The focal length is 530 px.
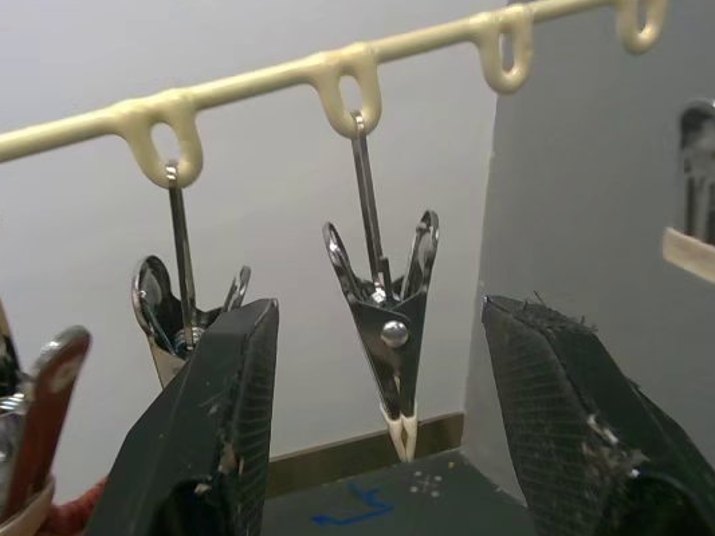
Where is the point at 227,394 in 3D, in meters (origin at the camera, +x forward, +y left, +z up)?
(0.068, 0.017, -0.017)

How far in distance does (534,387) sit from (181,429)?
0.168 feet

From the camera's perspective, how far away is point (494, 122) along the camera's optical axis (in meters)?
0.843

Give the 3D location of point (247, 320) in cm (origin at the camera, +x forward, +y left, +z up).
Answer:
(8.6, 1.8, -0.9)

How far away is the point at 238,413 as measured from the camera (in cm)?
6.7

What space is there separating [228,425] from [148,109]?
10.9 cm

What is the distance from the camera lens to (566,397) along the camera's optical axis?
71 mm

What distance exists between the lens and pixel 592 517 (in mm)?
65

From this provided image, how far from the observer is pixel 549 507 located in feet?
0.248

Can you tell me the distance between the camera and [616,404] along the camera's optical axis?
0.223 feet

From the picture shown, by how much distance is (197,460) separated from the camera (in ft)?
0.199

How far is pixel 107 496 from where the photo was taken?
0.197 feet

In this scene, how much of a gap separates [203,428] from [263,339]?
0.022 meters

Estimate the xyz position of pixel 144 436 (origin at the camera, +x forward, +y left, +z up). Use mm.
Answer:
(66, 27, -21)

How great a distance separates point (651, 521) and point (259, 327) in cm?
5.8

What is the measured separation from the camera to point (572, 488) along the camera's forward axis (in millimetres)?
69
